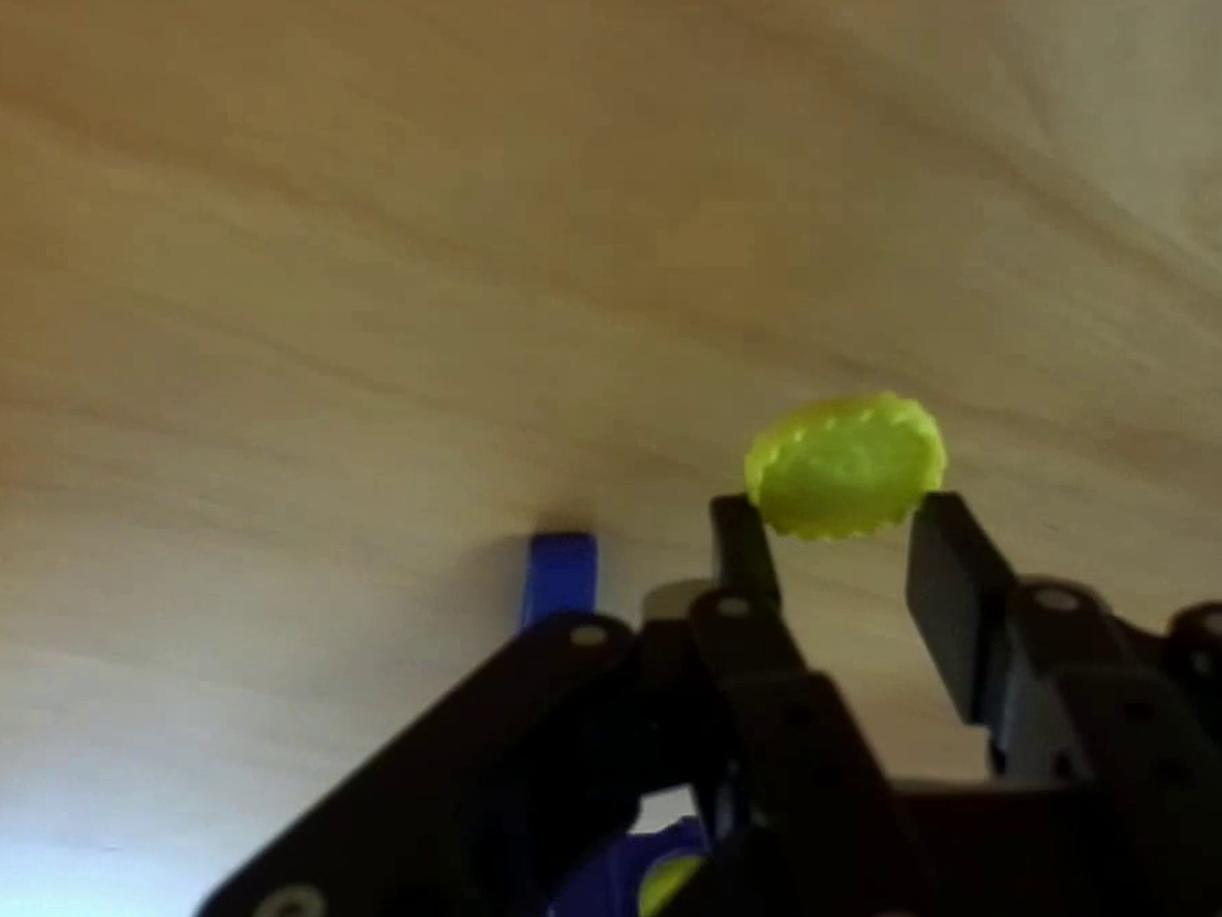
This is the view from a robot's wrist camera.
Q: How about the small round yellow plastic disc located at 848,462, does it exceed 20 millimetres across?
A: yes
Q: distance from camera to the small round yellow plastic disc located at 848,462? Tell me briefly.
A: The depth is 157 millimetres.
